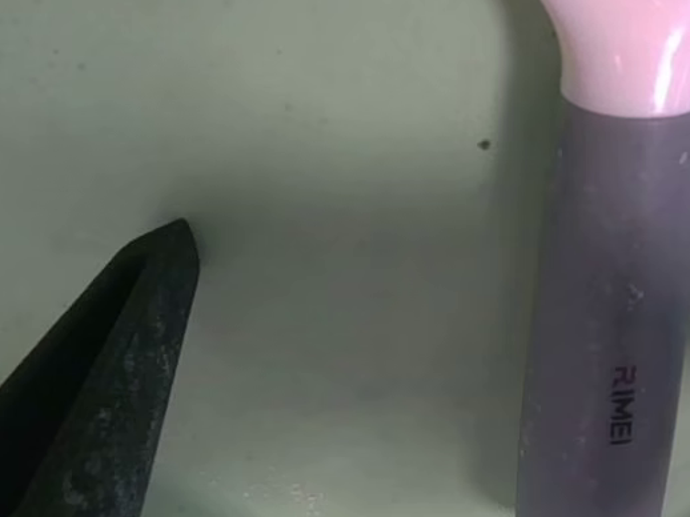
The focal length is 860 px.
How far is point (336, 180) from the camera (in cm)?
11.5
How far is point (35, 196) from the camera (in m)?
0.116
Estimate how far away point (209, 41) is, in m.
0.104
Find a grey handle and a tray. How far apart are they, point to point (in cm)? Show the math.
Grey handle: pixel (618, 248), depth ≈ 10.1 cm
Tray: pixel (8, 28), depth ≈ 10.3 cm
Difference across the image ≈ 7.8 cm
Depth difference = 10.3 - 10.1 = 0.2 cm
Straight-line distance = √(difference across the image² + depth difference²) = √(7.8² + 0.2²) = 7.8 cm
